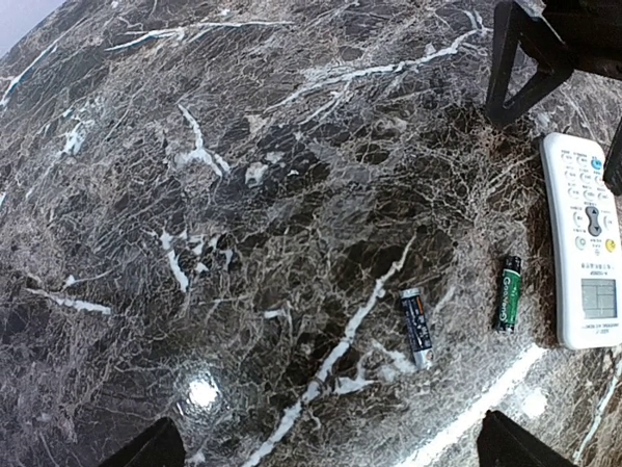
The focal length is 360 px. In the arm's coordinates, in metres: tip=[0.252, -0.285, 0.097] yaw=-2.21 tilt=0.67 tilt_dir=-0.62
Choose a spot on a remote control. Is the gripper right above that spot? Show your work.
Remote control: at (592, 312)
Where the gripper would land: (333, 396)
Offset right in the image ~ 0.144 m
Offset up in the image ~ 0.034 m
Image right, in the arm's axes = (cos(yaw), sin(yaw)) = (cos(-2.21), sin(-2.21)) = (-0.597, -0.803)
Image up, in the arm's axes = (-sin(yaw), cos(yaw)) = (0.803, -0.597)
Move = offset right * image right + offset up * image up = 0.144 * (-0.597, -0.803) + 0.034 * (0.803, -0.597) = (-0.059, -0.136) m
New position = tip + move = (0.252, -0.285) + (-0.059, -0.136) = (0.193, -0.421) m
Length of the move = sqrt((-0.059)**2 + (-0.136)**2) = 0.148 m
Lined up (within 0.02 m)? 0.148 >= 0.02, so no
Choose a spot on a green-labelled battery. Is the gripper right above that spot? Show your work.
Green-labelled battery: at (511, 280)
Where the gripper would land: (333, 396)
Offset right in the image ~ 0.098 m
Offset up in the image ~ 0.057 m
Image right, in the arm's axes = (cos(yaw), sin(yaw)) = (cos(-2.21), sin(-2.21)) = (-0.597, -0.803)
Image up, in the arm's axes = (-sin(yaw), cos(yaw)) = (0.803, -0.597)
Move = offset right * image right + offset up * image up = 0.098 * (-0.597, -0.803) + 0.057 * (0.803, -0.597) = (-0.013, -0.113) m
New position = tip + move = (0.252, -0.285) + (-0.013, -0.113) = (0.239, -0.398) m
Length of the move = sqrt((-0.013)**2 + (-0.113)**2) = 0.114 m
Lined up (within 0.02 m)? 0.114 >= 0.02, so no
